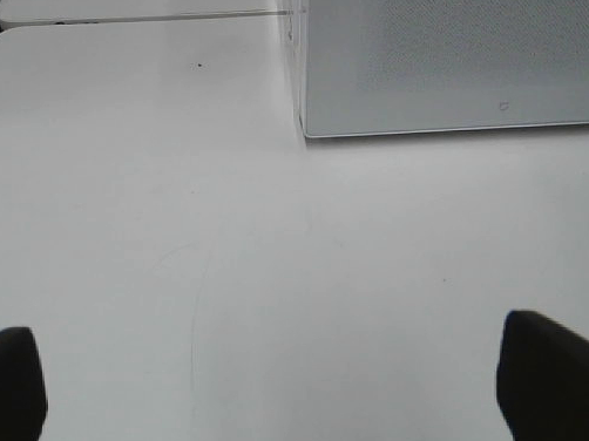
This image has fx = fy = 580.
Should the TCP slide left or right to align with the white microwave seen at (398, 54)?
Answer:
Right.
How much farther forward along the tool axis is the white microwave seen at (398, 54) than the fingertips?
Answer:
0.388 m.
